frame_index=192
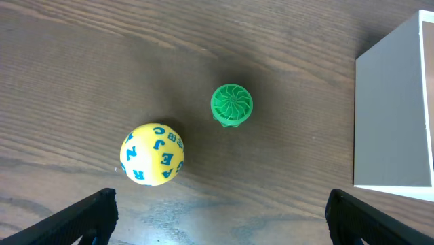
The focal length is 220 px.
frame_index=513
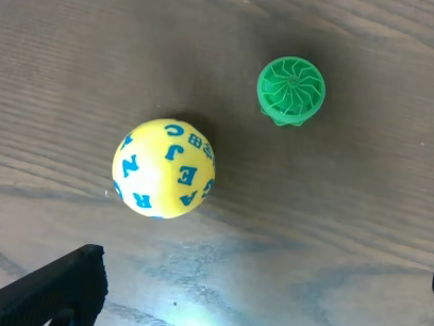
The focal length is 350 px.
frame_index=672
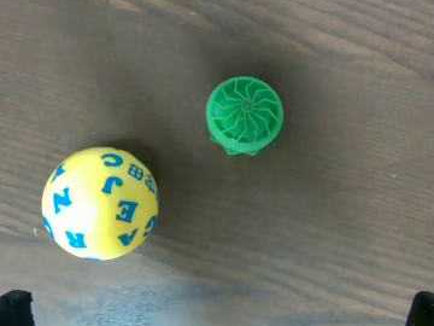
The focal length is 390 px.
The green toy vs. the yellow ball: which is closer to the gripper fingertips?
yellow ball
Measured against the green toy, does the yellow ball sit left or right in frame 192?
left
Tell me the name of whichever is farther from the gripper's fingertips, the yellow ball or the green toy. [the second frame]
green toy
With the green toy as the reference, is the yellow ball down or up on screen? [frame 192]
down
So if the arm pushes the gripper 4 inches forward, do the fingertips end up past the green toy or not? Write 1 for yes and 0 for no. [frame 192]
0
